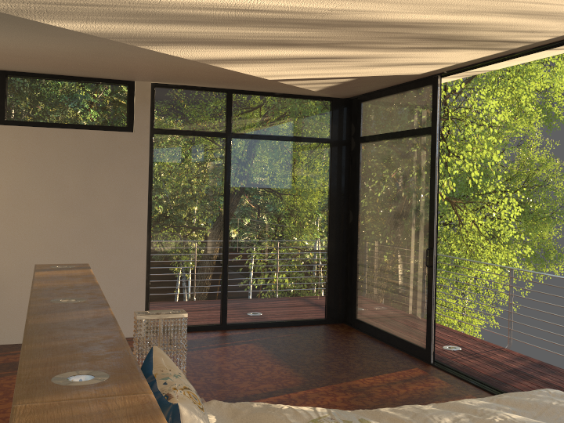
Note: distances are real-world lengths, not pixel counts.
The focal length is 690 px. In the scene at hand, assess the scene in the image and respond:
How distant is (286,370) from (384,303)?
4.86ft

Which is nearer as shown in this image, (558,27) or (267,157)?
(558,27)

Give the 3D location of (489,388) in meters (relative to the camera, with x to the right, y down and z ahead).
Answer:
(1.56, 1.34, 5.17)

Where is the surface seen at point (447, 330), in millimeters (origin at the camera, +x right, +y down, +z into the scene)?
(1757, 1268, 7274)

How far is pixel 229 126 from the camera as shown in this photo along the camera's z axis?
7.19 meters

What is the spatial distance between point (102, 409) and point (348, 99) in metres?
6.32

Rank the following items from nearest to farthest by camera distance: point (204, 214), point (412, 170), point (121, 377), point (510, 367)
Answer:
point (121, 377) < point (510, 367) < point (412, 170) < point (204, 214)

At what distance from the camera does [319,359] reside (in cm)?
606

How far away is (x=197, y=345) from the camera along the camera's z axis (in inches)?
257

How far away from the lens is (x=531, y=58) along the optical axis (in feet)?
18.0

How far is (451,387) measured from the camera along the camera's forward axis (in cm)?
522

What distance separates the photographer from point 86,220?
671 centimetres

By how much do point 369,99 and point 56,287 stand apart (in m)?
4.45

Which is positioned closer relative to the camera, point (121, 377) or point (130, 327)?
point (121, 377)

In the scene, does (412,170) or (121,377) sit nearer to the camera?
(121,377)

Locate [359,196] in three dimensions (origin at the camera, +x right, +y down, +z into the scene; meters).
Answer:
(0.82, -0.16, 7.34)

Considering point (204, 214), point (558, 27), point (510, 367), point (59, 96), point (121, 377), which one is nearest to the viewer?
point (121, 377)

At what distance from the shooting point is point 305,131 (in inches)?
294

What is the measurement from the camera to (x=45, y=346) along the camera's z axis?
7.23 feet

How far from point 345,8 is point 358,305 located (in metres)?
5.10

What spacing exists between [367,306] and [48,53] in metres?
4.33

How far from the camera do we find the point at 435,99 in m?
5.83

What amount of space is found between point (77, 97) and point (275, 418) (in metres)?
5.08
